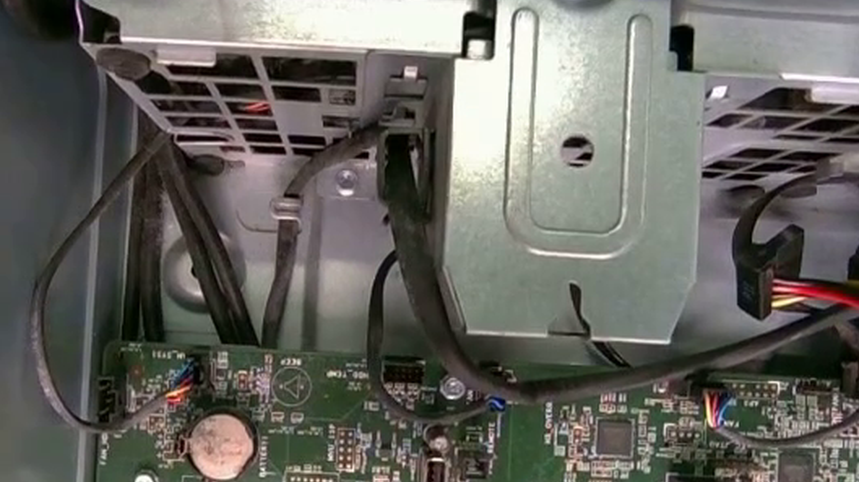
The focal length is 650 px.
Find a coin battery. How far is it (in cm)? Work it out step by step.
Position in the image: (221, 443)
Edge pixels: (197, 470), (247, 420)
Apparent size = sqrt((247 - 197)^2 + (470 - 420)^2) = 71 px
Actual size: about 2.1 cm
Depth = focal length * actual size / apparent size = 650 * 2.1 / 71 = 19.2 cm
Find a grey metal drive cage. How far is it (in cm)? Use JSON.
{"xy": [577, 154], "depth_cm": 12.1}
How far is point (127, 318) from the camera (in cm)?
21.2
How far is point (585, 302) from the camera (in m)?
0.12
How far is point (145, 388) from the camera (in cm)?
20.2
